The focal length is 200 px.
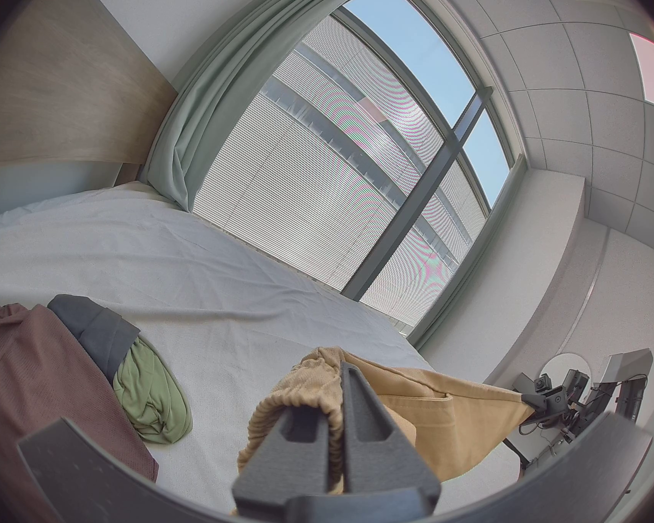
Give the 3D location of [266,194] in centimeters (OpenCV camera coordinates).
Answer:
(-35.6, -39.3, 110.1)

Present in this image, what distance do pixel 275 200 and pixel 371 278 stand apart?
89.8 centimetres

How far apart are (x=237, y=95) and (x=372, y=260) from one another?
1.370 metres

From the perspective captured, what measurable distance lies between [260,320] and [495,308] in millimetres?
2084

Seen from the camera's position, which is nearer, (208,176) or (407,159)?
(208,176)

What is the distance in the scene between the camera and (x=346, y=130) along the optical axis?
1.137 m

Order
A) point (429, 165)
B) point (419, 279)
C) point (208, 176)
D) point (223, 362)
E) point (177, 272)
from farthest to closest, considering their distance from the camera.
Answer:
point (419, 279)
point (429, 165)
point (208, 176)
point (177, 272)
point (223, 362)

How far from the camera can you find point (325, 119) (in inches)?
41.73

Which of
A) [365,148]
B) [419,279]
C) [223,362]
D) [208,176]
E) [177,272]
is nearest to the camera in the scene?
[223,362]

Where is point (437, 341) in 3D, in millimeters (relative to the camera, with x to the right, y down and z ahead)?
(1140, 827, 1797)

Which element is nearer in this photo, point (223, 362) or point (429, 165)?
point (223, 362)

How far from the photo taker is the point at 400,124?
1.244 meters

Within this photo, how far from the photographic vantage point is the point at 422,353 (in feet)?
6.024

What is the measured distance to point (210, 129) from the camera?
0.749 metres

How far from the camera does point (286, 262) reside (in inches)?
51.75

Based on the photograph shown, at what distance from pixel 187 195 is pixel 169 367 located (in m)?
0.895

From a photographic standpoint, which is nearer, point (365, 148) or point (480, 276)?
point (365, 148)

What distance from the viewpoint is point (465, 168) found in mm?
1532

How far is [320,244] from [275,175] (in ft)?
1.777

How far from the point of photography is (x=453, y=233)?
5.639 feet

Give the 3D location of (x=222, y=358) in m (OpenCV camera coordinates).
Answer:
(-0.207, 0.189, 0.338)

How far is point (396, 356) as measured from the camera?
0.941 metres

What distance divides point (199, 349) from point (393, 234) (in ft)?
4.716
